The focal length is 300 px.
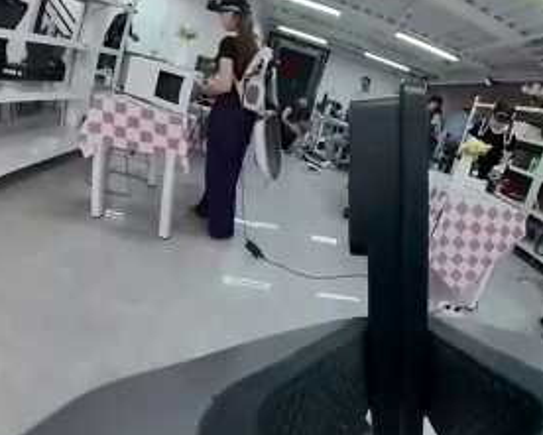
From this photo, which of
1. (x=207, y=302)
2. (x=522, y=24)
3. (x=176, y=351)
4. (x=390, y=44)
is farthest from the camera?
(x=390, y=44)

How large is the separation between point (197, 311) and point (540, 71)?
5.084 m

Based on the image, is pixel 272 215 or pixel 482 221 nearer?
pixel 482 221

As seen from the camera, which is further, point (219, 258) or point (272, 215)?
point (272, 215)

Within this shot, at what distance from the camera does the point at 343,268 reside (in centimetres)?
204.1

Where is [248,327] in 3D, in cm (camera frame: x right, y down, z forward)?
(-12.0, 50.8, 142.5)

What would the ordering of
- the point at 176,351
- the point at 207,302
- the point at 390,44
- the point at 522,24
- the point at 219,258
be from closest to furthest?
the point at 176,351 → the point at 207,302 → the point at 219,258 → the point at 522,24 → the point at 390,44

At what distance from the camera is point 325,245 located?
2312mm

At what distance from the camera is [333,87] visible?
4.718 meters

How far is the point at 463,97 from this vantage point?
167.57 inches

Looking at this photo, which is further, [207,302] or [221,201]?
[221,201]

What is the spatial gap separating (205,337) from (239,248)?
2.585 ft

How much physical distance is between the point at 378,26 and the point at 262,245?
13.548ft

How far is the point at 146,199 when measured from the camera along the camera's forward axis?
242.9cm

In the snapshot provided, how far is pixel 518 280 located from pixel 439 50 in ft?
12.485

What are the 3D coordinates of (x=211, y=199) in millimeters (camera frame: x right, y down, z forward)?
(-390, -111, 2037)

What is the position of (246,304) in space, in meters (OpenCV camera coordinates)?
(-0.135, 0.437, 1.575)

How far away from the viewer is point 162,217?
6.278ft

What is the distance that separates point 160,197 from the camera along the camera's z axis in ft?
8.244

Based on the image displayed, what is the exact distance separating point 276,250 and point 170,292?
79.1 centimetres

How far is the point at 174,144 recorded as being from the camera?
171.3cm

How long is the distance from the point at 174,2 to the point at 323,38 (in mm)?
2899

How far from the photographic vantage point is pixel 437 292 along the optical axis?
6.067ft
